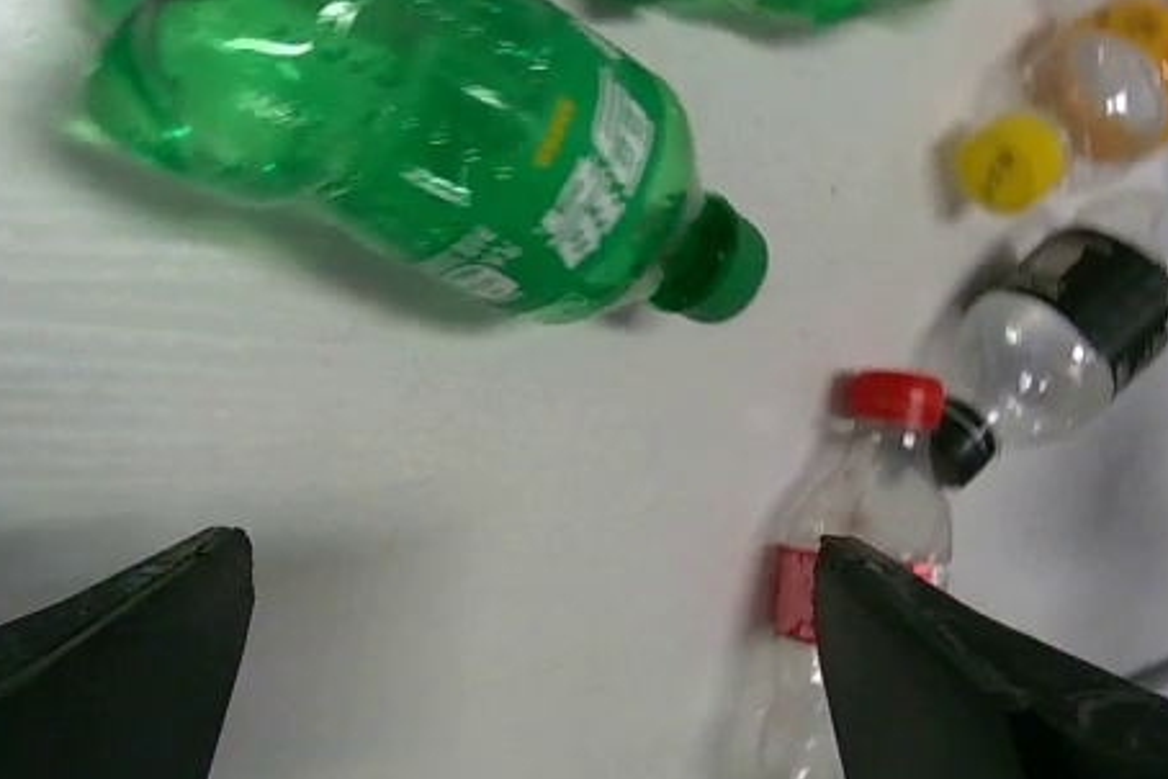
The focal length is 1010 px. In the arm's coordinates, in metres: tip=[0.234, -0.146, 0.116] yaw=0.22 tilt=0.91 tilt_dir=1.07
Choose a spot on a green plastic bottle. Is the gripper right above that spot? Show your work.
Green plastic bottle: at (307, 55)
Where the gripper would land: (252, 429)
Error right in the image ≈ -0.009 m (measured in the arm's xy plane; from this camera angle, the point appears right of the landing spot)
Error up in the image ≈ 0.073 m
Image right, in the arm's axes = (cos(yaw), sin(yaw)) = (cos(0.22), sin(0.22)) = (0.976, 0.218)
Image up, in the arm's axes = (-sin(yaw), cos(yaw)) = (-0.218, 0.976)
Move = error right * image right + error up * image up = -0.009 * (0.976, 0.218) + 0.073 * (-0.218, 0.976) = (-0.025, 0.069) m
Target = tip + move = (0.234, -0.146) + (-0.025, 0.069) = (0.209, -0.077) m
Distance to move = sqrt((-0.025)^2 + 0.069^2) = 0.073 m
Lined up (within 0.02 m)? 0.073 >= 0.02, so no
